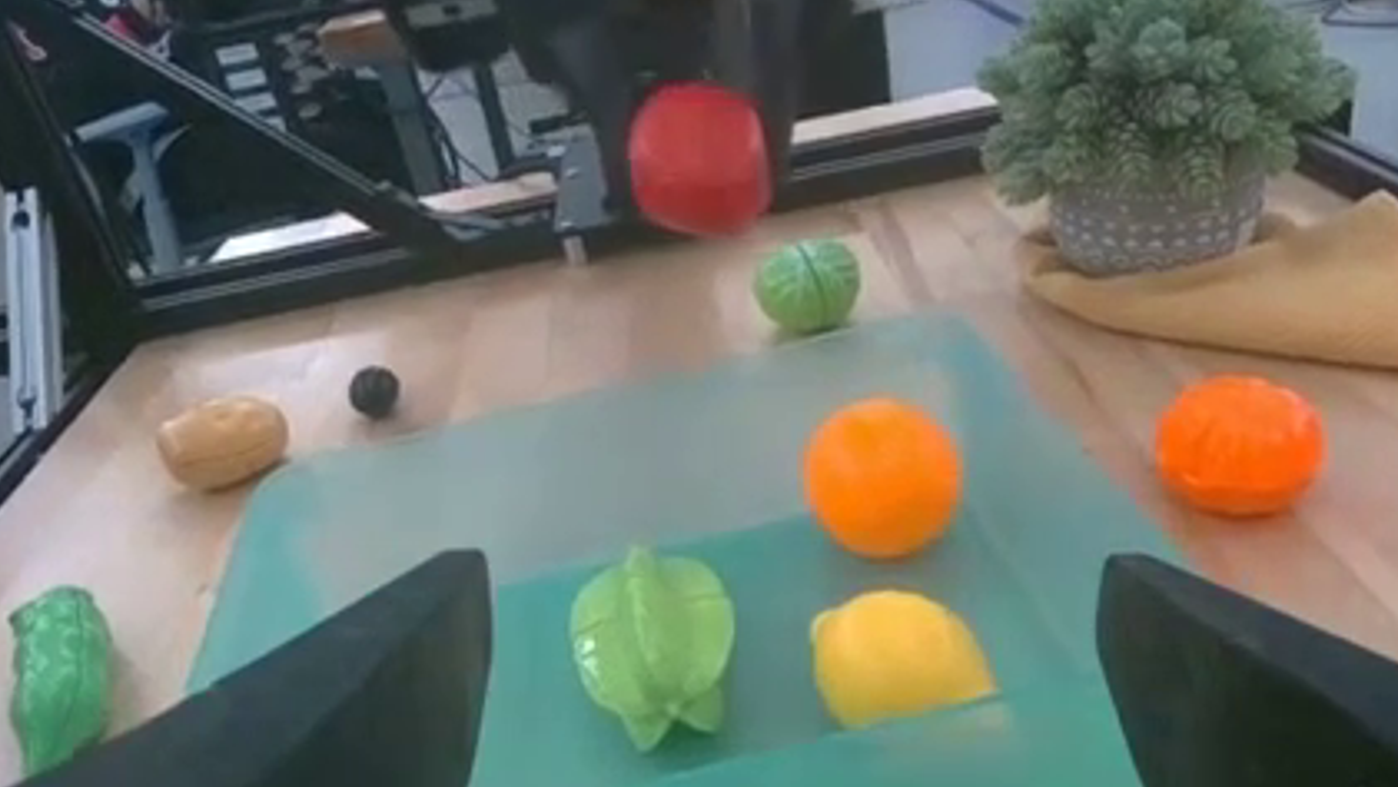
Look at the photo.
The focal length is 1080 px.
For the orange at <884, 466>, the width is 51 millimeters.
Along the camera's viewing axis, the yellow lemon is 294 millimeters out.
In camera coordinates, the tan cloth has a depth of 432 millimeters.
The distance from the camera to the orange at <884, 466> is 357 millimeters.
